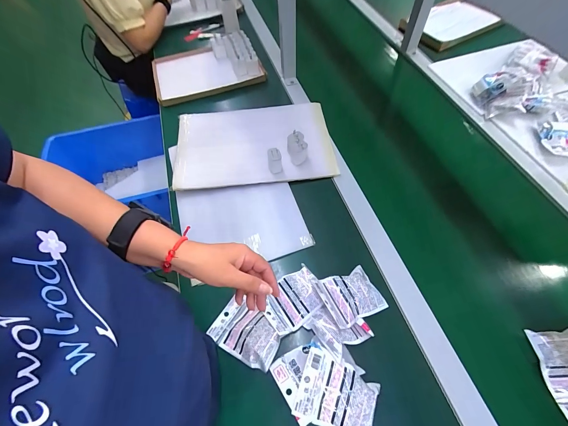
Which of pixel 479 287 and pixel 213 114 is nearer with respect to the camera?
pixel 213 114

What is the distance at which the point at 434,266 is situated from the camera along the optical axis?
140.0 cm

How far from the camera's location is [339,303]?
49.8cm

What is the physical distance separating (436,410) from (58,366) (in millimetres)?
609

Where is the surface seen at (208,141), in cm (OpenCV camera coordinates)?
(-22.6, -21.5, 80.7)

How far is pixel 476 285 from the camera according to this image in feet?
4.29

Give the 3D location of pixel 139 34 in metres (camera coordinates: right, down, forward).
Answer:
(-0.563, -0.697, 1.049)

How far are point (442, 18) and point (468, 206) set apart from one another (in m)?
0.77

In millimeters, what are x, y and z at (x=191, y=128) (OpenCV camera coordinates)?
(-279, -254, 811)

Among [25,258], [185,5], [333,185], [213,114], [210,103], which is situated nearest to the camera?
[25,258]

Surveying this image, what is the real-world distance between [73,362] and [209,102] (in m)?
0.87

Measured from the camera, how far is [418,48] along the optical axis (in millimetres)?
898

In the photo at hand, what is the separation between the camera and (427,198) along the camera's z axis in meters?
1.29

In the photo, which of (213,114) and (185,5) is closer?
(213,114)

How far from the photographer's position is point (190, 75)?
1052 millimetres

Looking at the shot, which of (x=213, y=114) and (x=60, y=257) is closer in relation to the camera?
(x=60, y=257)

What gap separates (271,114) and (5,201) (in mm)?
700

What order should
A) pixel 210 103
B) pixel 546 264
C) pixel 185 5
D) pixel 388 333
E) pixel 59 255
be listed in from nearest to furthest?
pixel 59 255 → pixel 388 333 → pixel 210 103 → pixel 546 264 → pixel 185 5

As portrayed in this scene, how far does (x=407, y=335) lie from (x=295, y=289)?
0.872 feet

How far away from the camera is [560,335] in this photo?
463 mm

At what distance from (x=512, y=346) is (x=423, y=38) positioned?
138.5cm

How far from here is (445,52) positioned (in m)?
0.90

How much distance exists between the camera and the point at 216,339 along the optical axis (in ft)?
1.62
